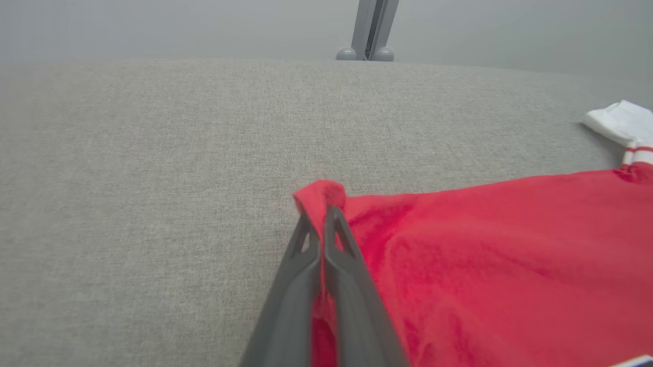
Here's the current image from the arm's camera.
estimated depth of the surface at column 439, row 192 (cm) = 16.4
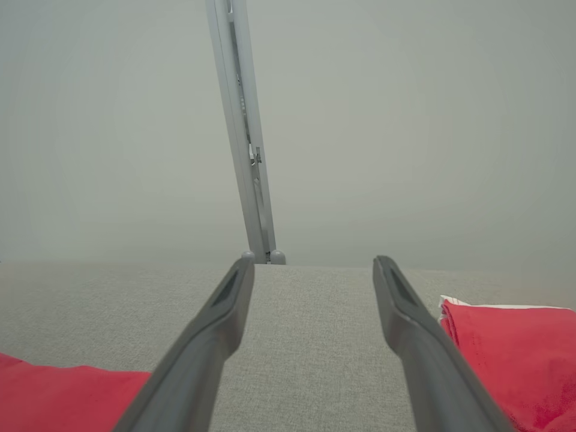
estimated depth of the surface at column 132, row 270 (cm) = 48.2
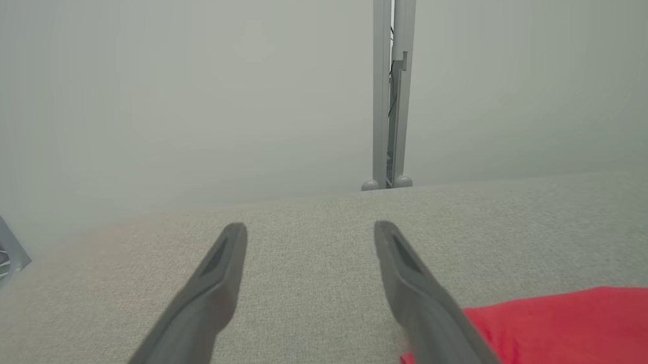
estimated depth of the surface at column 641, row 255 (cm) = 26.8
